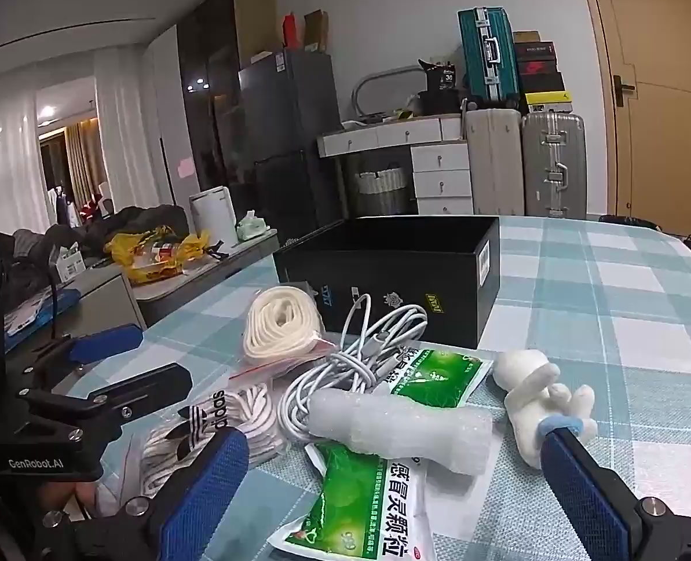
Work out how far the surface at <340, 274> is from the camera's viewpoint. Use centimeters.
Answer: About 28.4 cm from the camera.
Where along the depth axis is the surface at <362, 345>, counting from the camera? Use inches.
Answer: I'd say 8.6 in.
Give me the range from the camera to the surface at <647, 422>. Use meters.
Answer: The depth is 0.137 m.
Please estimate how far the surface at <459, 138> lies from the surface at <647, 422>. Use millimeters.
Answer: Around 1995 mm, point to point.
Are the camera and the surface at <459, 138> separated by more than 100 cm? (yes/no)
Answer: yes
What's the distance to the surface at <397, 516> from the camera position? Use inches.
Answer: Somewhere near 4.9 in.
